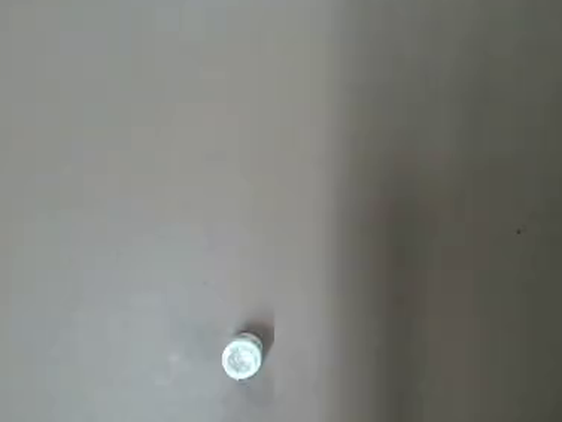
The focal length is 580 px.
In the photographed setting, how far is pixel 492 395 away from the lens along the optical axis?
1.758 ft

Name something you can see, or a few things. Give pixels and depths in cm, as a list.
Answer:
- vitamin box [242, 360]: 49.4 cm

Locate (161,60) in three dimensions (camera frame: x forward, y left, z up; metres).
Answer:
(0.559, 0.106, 0.135)

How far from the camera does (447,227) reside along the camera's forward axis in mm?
543

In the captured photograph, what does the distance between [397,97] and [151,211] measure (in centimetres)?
25.2

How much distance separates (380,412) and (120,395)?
0.821 feet

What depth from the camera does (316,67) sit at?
0.553 meters

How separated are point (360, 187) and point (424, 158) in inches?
2.62

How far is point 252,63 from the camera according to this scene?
0.555 meters

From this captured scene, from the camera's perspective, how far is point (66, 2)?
56.4 centimetres

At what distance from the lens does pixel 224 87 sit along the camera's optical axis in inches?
21.88

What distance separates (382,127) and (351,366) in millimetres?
229

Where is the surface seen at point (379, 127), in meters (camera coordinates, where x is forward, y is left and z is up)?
(0.548, -0.093, 0.078)

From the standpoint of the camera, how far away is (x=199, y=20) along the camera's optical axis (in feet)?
1.832

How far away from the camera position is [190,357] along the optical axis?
55.0cm
